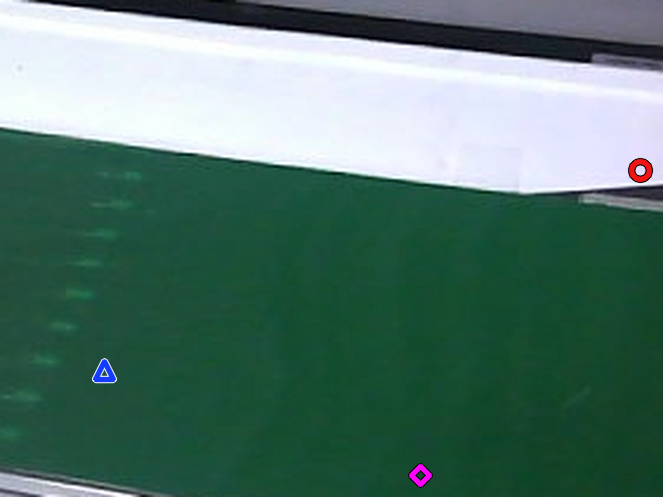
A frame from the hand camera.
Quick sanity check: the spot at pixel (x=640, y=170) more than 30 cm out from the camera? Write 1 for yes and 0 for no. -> 1
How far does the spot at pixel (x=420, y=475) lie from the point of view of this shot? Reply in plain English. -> Seen from the camera, the spot at pixel (x=420, y=475) lies at a depth of 35.0 cm.
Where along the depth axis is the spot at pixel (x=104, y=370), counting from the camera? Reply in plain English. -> Measured from the camera, the spot at pixel (x=104, y=370) is 38.1 cm away.
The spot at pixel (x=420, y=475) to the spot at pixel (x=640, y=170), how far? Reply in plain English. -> From the spot at pixel (x=420, y=475) to the spot at pixel (x=640, y=170) it is 23.9 cm.
